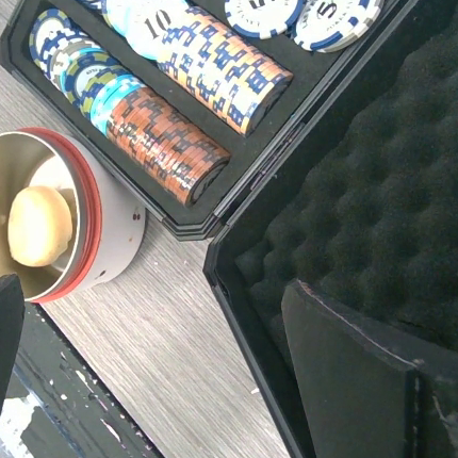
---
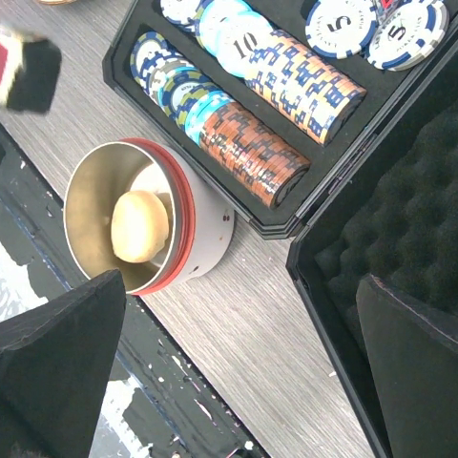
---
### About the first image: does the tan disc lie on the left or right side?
Left

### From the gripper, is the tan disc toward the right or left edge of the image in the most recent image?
Left

